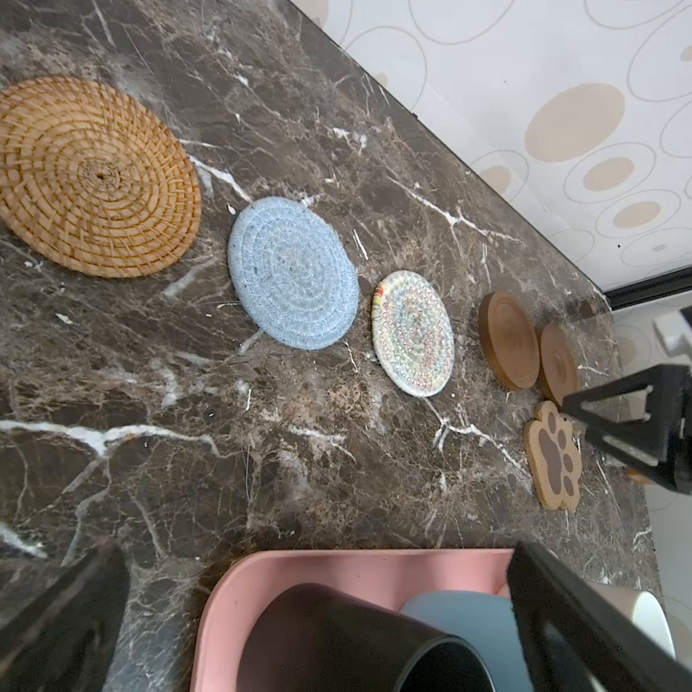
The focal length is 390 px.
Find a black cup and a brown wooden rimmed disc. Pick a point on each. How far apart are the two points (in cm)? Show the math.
Black cup: at (326, 642), depth ≈ 17.2 cm
Brown wooden rimmed disc: at (510, 347), depth ≈ 43.2 cm
Difference across the image ≈ 24.3 cm
Depth difference = 43.2 - 17.2 = 26.0 cm
Distance = √(difference across the image² + depth difference²) = √(24.3² + 26.0²) = 35.6 cm
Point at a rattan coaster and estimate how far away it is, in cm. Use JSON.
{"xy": [87, 176], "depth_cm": 20.3}
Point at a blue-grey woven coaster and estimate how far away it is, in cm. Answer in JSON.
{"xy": [295, 279], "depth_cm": 27.1}
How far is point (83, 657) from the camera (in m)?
0.080
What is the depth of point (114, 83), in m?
0.229
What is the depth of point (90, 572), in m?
0.081
